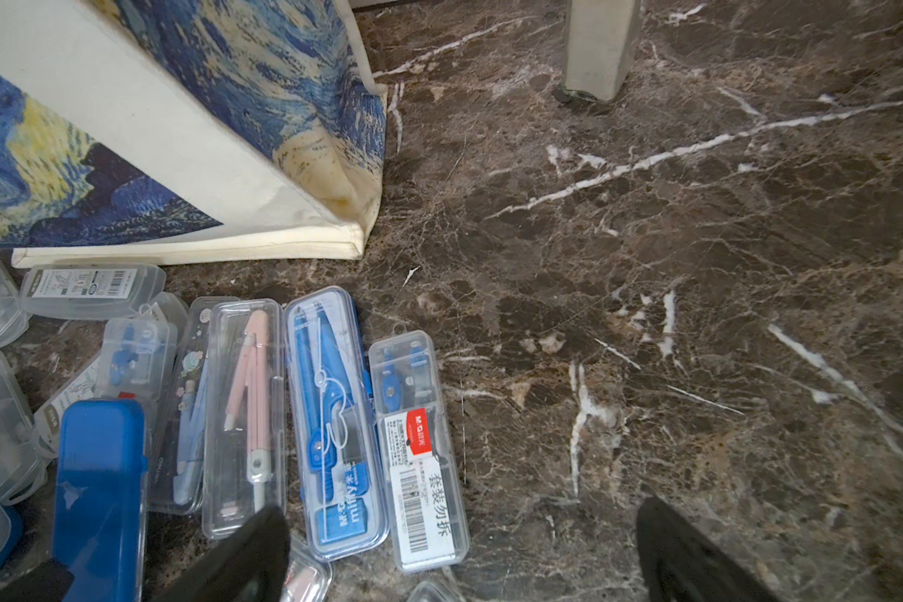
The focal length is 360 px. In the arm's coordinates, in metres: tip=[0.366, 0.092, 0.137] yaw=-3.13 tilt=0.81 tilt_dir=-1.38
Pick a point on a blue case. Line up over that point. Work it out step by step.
Blue case: pixel (98, 542)
Where the gripper would land: (501, 482)
Gap right in the picture ≈ -0.244 m
Gap up in the picture ≈ -0.035 m
Picture right, in the arm's axes = (cos(yaw), sin(yaw)) = (cos(-3.13), sin(-3.13)) = (-1.000, -0.012)
Picture up, in the arm's axes = (-sin(yaw), cos(yaw)) = (0.012, -1.000)
Move = gap right × picture right + gap up × picture up = -0.244 × (-1.000, -0.012) + (-0.035) × (0.012, -1.000) = (0.244, 0.038) m
Goal = tip + move = (0.366, 0.092) + (0.244, 0.038) = (0.610, 0.130) m
Distance to move = √(0.244² + 0.038²) = 0.247 m
Lined up to begin with (within 0.02 m)? 0.247 ≥ 0.02, so no
